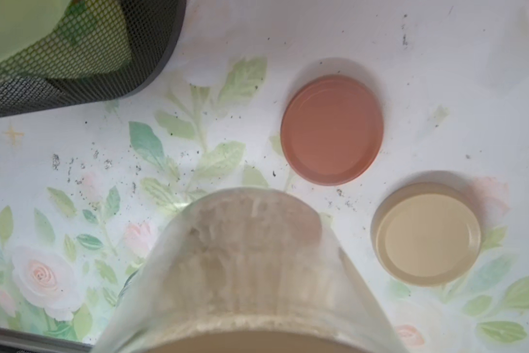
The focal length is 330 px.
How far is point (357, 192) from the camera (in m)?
0.296
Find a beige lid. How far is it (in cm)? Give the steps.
Position in the image: (426, 223)
Opposite edges: (396, 191), (454, 279)
Size in pixels = sqrt((454 - 396)**2 + (279 - 191)**2) = 105 px
True size ~ 8.9 cm
Depth = focal length * true size / size in pixels = 330 * 8.9 / 105 = 28.0 cm
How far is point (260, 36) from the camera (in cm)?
27.3
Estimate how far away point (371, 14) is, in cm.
24.7
